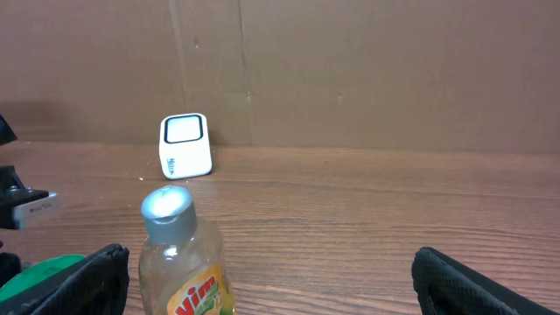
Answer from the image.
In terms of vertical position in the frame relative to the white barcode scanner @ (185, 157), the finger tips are further down.
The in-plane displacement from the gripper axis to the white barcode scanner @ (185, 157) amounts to 7 in left and 6 in down.
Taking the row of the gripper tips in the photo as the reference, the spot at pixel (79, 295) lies below it.
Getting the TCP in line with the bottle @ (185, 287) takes 2 in left and 3 in down.
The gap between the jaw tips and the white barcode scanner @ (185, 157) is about 18 in.
